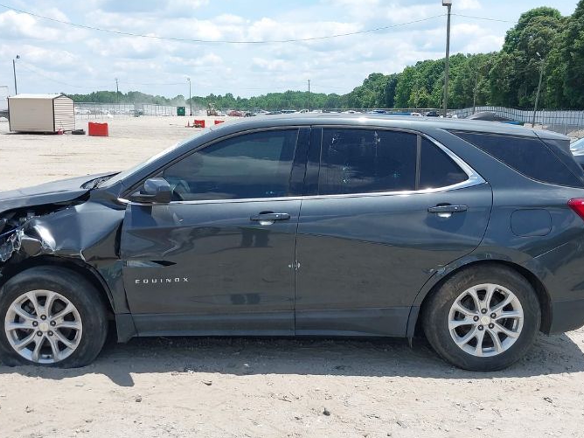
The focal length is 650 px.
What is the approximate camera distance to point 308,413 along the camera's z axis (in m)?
4.01

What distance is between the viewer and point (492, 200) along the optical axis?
15.3 ft

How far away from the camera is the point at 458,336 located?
15.4 feet

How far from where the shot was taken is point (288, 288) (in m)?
4.55

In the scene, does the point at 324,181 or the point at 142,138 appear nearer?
the point at 324,181

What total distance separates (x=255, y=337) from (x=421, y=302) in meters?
1.30

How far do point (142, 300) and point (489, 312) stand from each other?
245 centimetres

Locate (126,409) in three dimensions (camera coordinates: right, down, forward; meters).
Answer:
(-1.03, 1.19, 4.01)

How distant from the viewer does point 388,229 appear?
15.0 feet

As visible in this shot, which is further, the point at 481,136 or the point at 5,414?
the point at 481,136

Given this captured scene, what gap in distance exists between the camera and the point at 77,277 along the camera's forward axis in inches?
179

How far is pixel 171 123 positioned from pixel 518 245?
68834 millimetres

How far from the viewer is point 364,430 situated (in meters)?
3.81

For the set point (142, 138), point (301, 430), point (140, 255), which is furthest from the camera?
point (142, 138)

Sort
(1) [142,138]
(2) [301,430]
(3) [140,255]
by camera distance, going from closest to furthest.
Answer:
(2) [301,430]
(3) [140,255]
(1) [142,138]

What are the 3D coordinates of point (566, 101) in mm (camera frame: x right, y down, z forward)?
(33641, -14331, 81123)

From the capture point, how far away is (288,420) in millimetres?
3927

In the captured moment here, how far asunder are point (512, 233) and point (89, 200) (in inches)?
120

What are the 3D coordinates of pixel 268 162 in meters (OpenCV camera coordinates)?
(-0.17, -0.41, 4.73)

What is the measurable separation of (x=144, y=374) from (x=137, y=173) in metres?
1.44

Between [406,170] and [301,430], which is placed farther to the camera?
[406,170]

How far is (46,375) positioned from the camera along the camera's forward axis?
4.46 metres

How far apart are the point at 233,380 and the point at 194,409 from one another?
19.0 inches
